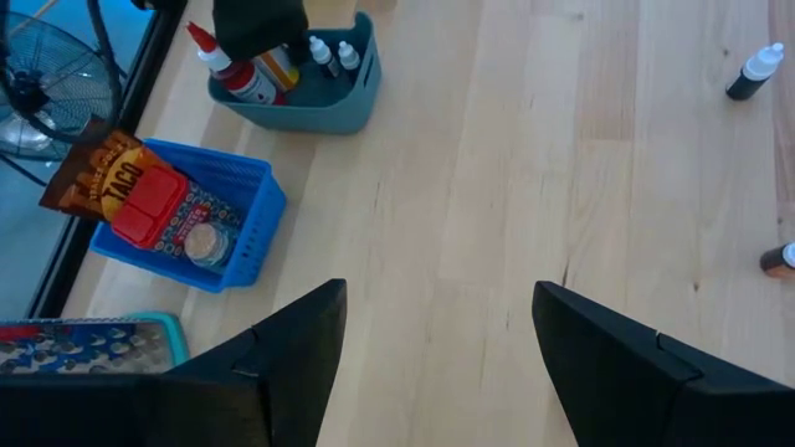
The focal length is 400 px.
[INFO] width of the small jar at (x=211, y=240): 3.8 centimetres
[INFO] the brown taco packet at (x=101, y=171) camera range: 31.9 centimetres
